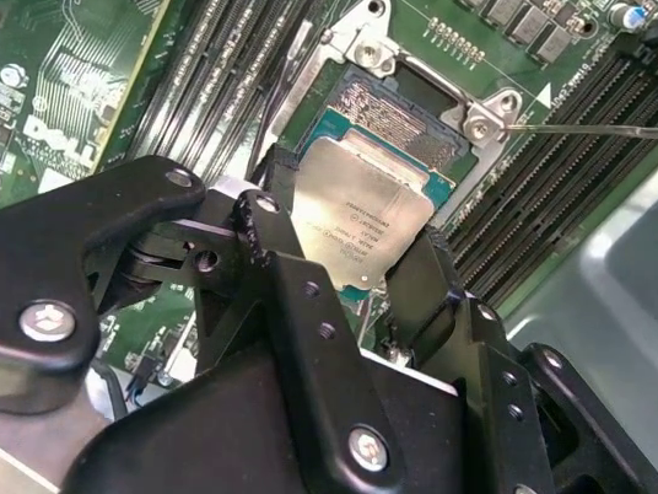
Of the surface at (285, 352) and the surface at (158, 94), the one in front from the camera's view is the surface at (285, 352).
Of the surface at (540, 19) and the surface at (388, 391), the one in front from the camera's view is the surface at (388, 391).
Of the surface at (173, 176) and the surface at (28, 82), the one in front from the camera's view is the surface at (173, 176).
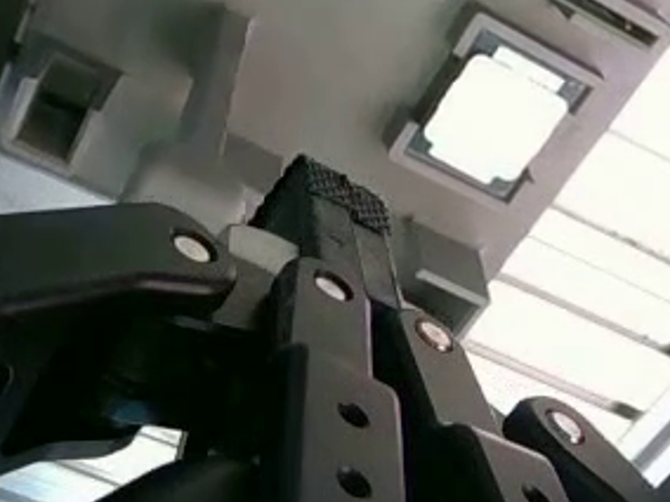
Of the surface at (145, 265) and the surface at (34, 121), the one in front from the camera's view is the surface at (145, 265).
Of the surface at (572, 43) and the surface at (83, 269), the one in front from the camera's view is the surface at (83, 269).
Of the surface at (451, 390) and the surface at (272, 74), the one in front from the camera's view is the surface at (451, 390).
